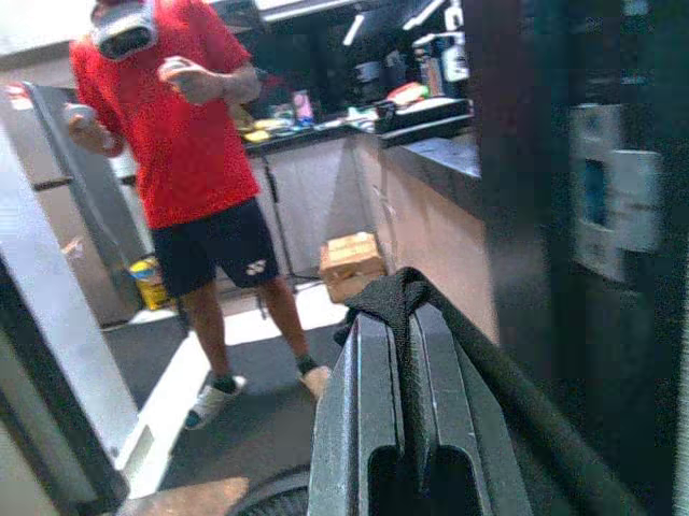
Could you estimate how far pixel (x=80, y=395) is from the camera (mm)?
Its depth is about 1128 millimeters.
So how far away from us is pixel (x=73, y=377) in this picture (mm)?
It's about 1121 millimeters away.
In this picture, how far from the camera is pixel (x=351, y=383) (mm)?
Pixel (x=351, y=383) sits about 77 millimeters away.
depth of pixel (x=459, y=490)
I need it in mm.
The depth is 67 millimeters.
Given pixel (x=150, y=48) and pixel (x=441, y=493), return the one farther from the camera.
Farther: pixel (x=150, y=48)
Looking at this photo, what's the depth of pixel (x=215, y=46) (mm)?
Roughly 1130 millimeters.
